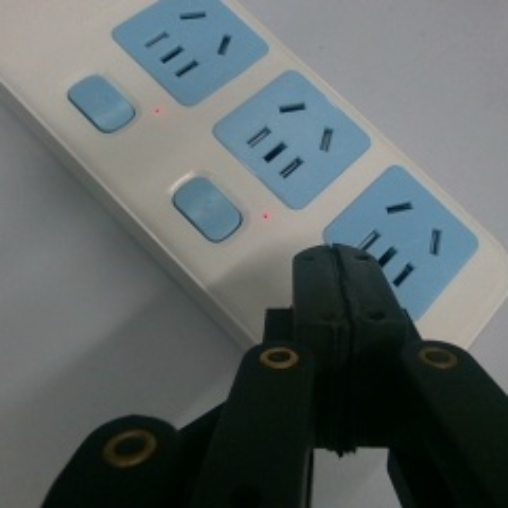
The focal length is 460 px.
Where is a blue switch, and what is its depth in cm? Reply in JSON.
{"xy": [202, 204], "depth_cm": 12.2}
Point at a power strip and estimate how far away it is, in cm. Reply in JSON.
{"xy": [242, 170], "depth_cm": 12.6}
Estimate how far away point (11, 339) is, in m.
0.130
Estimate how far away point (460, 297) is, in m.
0.126
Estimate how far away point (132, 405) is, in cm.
13.0
